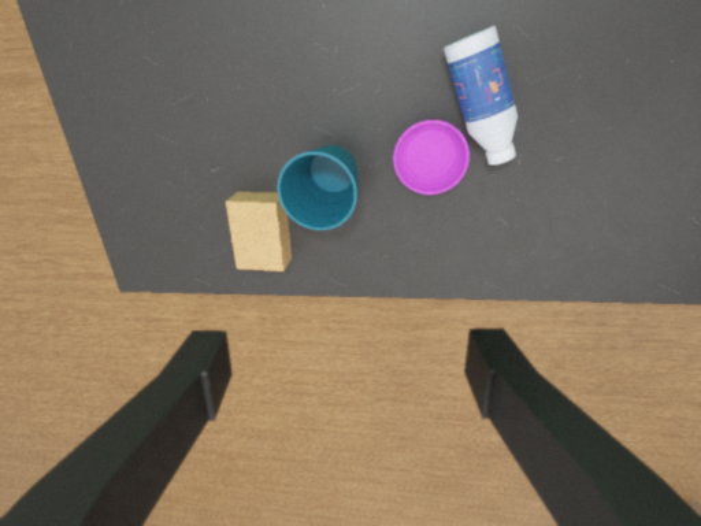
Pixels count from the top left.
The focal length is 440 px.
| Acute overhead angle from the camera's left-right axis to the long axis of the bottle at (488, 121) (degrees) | 67 degrees |
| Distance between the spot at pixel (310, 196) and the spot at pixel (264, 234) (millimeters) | 83 millimetres |
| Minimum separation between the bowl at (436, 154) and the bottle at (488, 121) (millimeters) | 7 millimetres |
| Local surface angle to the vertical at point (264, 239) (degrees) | 90 degrees |
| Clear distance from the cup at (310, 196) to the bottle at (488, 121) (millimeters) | 133 millimetres |
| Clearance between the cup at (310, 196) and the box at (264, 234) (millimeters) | 37 millimetres |
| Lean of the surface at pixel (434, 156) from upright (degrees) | 90 degrees |
